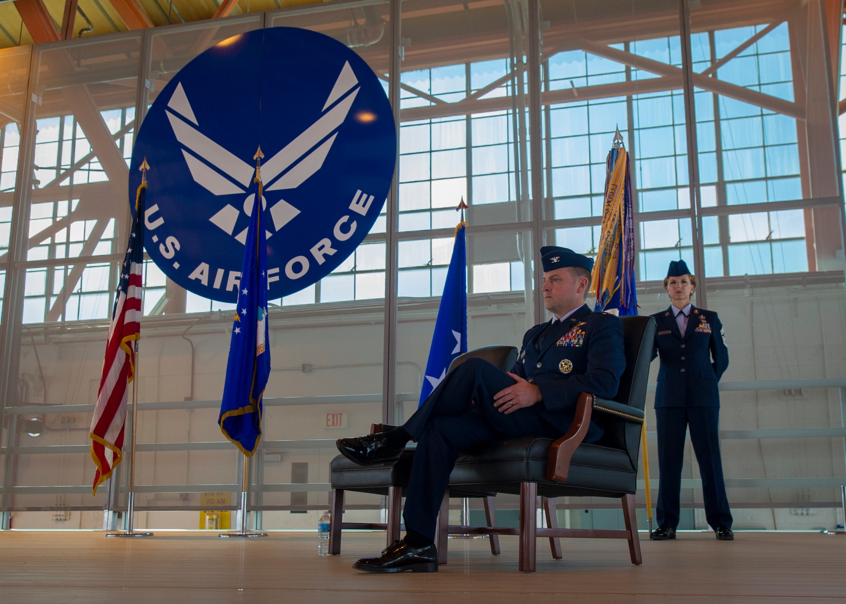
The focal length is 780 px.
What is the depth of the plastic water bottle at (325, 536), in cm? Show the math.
Edge pixels: (325, 511), (325, 555)
Actual size ≈ 19.4 cm
Size in pixels = 555 - 511 = 44 px
Depth = focal length * actual size / size in pixels = 780 * 19.4 / 44 = 343.9 cm
